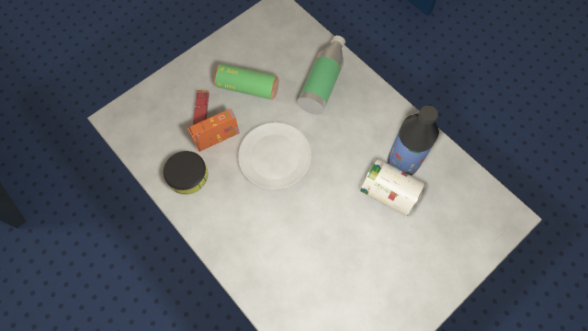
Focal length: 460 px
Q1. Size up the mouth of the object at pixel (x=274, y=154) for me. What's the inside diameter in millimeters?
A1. approximately 148 mm

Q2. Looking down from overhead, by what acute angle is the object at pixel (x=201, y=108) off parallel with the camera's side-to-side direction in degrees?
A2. approximately 88 degrees

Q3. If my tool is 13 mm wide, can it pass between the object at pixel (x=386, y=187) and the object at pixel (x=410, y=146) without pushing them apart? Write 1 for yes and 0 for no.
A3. 0

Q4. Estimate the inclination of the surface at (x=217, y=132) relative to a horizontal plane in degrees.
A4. approximately 90 degrees

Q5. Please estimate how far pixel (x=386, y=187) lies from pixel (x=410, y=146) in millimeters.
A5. approximately 90 mm

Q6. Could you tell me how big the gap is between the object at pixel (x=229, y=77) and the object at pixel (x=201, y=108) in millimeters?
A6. approximately 19 mm

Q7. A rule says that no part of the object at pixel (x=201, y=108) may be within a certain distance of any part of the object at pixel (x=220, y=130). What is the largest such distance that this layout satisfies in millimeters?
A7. approximately 26 mm

